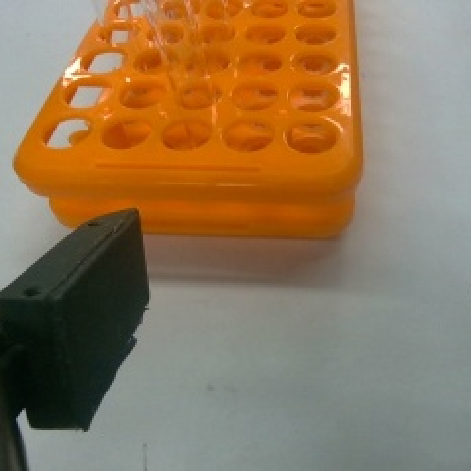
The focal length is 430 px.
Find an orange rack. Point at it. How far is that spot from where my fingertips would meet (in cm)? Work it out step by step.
Where the fingertips would meet: pixel (317, 260), depth ~ 11.2 cm
Orange rack: pixel (240, 165), depth ~ 14.5 cm
Ahead = object depth - fingertip depth = 14.5 - 11.2 = 3.3 cm
Right of the fingertips ~ -2.4 cm
Down from the fingertips ~ -3.0 cm
Distance = sqrt(ahead**2 + right**2 + down**2) = sqrt(3.3**2 + (-2.4)**2 + (-3.0)**2) = 5.1 cm
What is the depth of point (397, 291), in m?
0.17
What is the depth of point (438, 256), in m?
0.18
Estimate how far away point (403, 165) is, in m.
0.21
